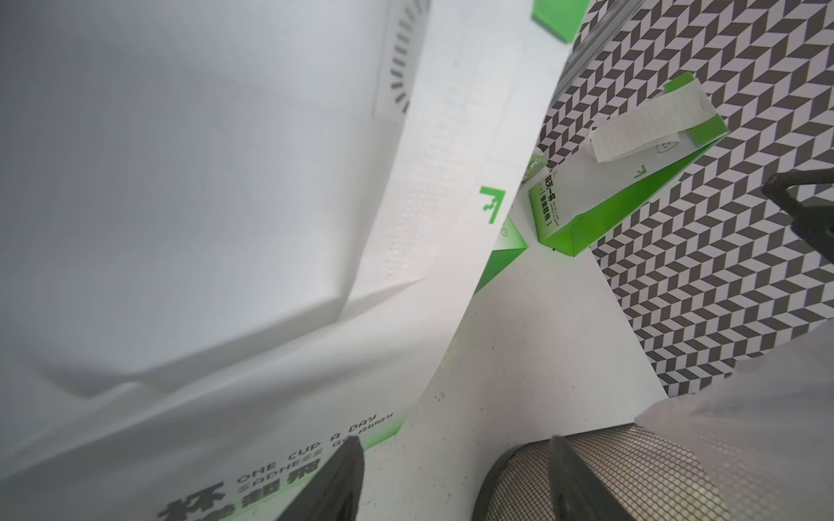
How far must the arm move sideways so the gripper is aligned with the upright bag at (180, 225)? That's 2.0 in left.
